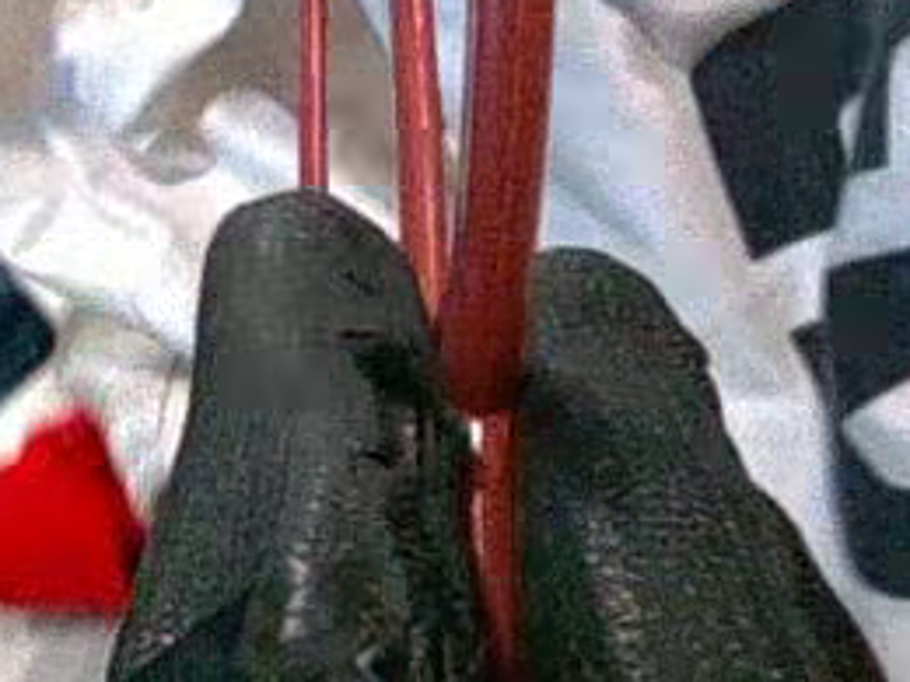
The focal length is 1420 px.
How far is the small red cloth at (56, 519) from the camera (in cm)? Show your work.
True size ≈ 5.2 cm
Edges: (56, 421), (56, 610)
Apparent size = 610 - 421 = 189 px
Depth = focal length · true size / apparent size = 1420 · 5.2 / 189 = 39.1 cm
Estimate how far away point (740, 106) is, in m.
0.237
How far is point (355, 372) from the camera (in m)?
0.070
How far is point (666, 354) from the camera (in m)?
0.077
